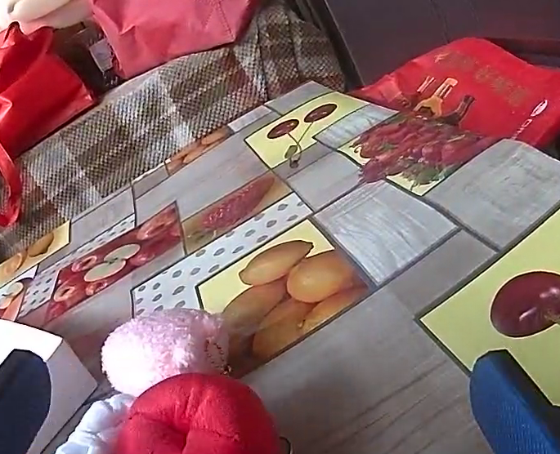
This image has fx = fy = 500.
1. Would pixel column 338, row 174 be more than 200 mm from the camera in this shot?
Yep.
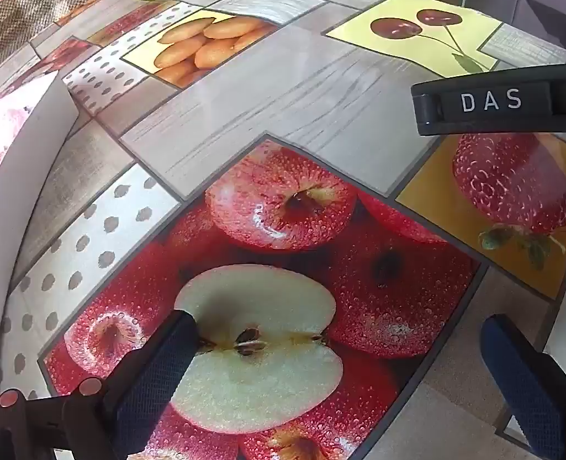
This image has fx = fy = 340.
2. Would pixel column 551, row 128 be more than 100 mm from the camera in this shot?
Nope.
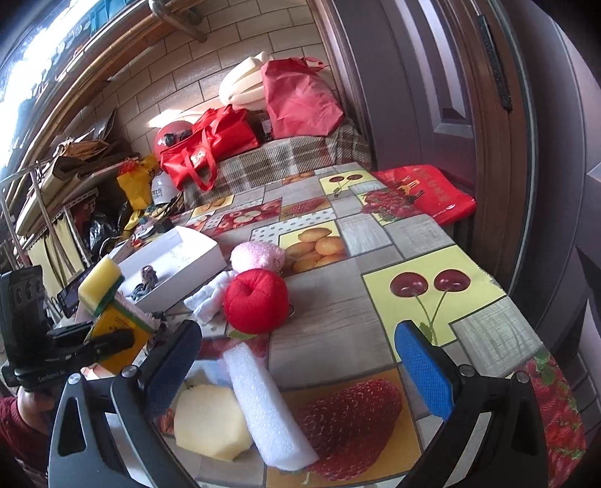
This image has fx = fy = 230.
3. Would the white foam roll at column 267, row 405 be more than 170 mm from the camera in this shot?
Nope.
